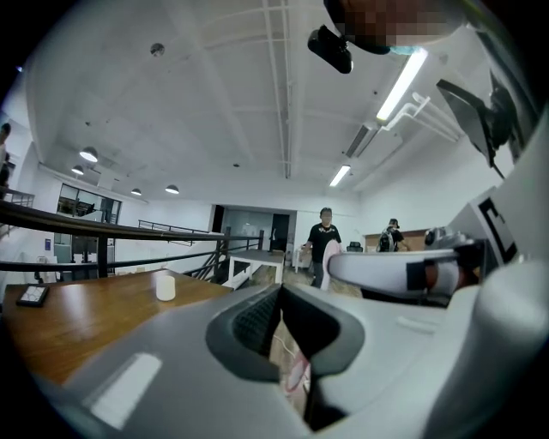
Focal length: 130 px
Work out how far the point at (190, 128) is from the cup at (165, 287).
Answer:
381 cm
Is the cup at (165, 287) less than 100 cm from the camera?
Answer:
yes
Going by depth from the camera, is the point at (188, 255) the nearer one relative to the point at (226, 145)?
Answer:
yes
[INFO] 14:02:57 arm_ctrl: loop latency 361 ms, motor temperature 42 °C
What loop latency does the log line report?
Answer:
The log line reports a loop latency of 361 ms.
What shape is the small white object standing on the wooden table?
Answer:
Roughly cylindrical
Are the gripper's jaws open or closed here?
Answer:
The gripper's jaws are open.
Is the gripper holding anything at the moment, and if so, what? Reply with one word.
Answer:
Nothing
